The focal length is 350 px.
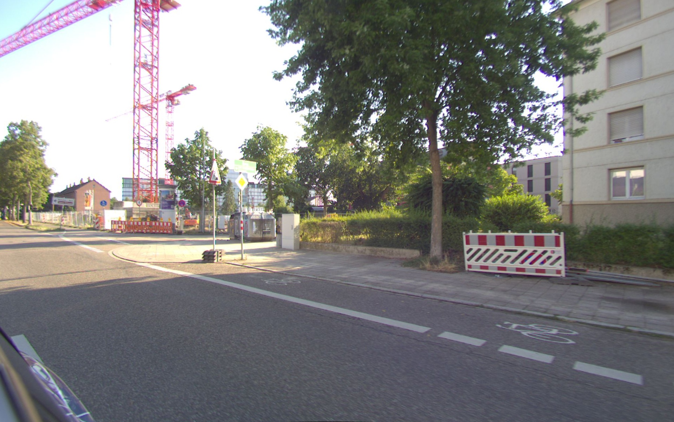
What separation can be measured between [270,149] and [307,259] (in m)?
13.7

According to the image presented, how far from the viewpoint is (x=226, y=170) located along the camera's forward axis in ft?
109

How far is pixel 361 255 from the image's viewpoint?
1251 cm

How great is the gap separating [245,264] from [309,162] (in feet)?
90.1

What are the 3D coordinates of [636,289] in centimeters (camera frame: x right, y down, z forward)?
(614, 155, 706)

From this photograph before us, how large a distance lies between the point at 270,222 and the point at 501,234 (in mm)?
12482

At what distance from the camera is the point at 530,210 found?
76.5 ft

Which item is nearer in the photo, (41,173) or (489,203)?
(489,203)

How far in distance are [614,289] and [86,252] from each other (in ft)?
55.3

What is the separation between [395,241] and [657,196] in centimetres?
1497

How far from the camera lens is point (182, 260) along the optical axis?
11.4m

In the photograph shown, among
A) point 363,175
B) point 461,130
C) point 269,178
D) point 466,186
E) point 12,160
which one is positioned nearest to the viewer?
point 461,130

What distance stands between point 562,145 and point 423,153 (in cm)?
422

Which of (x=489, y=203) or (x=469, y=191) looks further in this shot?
(x=489, y=203)

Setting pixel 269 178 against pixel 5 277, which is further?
pixel 269 178

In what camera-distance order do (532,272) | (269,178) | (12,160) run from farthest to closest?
(12,160) → (269,178) → (532,272)

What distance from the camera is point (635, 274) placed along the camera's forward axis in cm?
754

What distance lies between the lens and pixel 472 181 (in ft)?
47.9

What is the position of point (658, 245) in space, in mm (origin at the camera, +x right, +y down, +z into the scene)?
(7027, 736, 7528)

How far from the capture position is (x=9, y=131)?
5762cm

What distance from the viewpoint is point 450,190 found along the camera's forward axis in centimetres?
1460

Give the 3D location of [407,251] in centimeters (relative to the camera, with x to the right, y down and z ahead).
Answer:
(244, 133, 1138)

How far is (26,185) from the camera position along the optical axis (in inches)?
2095
